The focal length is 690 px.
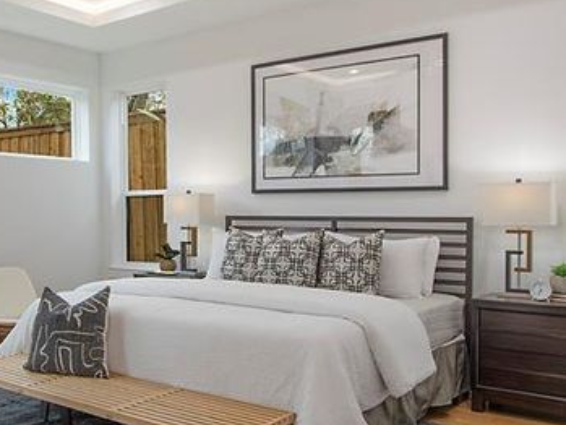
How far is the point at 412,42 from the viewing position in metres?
4.97

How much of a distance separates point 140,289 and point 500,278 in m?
2.29

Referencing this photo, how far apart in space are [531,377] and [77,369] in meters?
2.49

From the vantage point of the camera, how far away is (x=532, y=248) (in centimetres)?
457

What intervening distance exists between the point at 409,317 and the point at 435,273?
3.76 ft

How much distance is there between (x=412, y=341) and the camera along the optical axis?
11.7ft

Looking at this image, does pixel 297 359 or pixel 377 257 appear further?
pixel 377 257

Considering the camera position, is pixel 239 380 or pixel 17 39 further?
pixel 17 39

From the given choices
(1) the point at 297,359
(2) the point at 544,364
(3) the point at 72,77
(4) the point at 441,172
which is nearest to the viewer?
(1) the point at 297,359

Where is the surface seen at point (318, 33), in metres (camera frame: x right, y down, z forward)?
(0.23, -1.36, 5.36)

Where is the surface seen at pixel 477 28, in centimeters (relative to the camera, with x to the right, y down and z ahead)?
(122, -119, 476)

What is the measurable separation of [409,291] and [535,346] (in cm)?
74

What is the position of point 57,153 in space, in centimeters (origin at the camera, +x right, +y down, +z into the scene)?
(-215, -56, 624)

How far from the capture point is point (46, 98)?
615 centimetres

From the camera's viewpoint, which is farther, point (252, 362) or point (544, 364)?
point (544, 364)

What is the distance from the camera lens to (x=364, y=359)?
323 cm

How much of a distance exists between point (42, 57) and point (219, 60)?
63.5 inches

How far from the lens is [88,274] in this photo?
21.0 feet

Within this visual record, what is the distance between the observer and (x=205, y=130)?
5.92 m

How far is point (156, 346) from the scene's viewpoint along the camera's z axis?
10.7 ft

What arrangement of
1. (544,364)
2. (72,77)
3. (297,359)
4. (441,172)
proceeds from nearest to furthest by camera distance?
(297,359) → (544,364) → (441,172) → (72,77)

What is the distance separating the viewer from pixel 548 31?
4.53 meters

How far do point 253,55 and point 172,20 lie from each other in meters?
0.72
